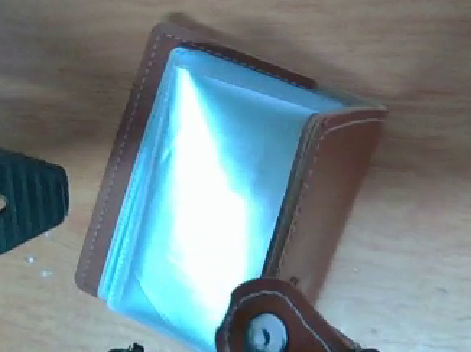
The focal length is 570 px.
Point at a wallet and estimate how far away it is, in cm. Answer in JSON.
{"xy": [239, 163], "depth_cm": 17.1}
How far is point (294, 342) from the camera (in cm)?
9.6
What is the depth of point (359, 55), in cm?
17.8
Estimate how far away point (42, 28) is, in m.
0.21
